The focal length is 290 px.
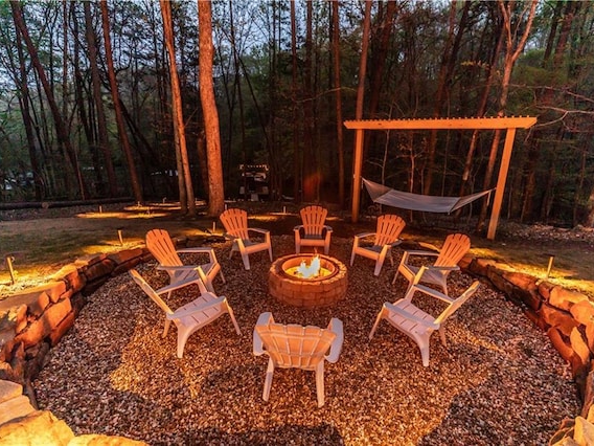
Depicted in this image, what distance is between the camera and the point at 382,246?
3820 millimetres

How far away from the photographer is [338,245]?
15.1 feet

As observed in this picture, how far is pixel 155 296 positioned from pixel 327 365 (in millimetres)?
1441

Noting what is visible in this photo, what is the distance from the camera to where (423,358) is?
7.09 ft

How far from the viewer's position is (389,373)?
2113 mm

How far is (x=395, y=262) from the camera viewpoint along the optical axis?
4016 millimetres

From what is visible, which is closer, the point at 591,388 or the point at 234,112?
the point at 591,388

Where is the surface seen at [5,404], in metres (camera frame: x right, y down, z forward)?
(-1.41, 0.88, 1.48)

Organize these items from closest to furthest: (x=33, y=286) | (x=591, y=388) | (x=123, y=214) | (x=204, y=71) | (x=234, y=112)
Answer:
(x=591, y=388), (x=33, y=286), (x=204, y=71), (x=123, y=214), (x=234, y=112)

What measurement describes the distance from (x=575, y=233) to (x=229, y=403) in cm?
665

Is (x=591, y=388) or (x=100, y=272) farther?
(x=100, y=272)

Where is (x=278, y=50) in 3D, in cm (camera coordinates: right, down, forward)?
(-53, -529, 889)

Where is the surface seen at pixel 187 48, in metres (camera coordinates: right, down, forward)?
(-3.21, -5.17, 8.72)

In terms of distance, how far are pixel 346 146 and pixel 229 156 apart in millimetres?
4637

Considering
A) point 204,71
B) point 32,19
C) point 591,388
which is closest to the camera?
point 591,388

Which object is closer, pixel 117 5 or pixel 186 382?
pixel 186 382

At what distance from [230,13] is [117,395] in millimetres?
9979

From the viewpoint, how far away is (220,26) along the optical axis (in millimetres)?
8788

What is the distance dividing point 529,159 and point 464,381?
25.8 ft

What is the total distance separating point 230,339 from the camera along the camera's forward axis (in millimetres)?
2515

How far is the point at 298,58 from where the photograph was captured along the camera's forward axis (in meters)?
7.65

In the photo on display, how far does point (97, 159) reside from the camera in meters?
9.31

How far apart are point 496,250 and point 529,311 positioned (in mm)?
1642
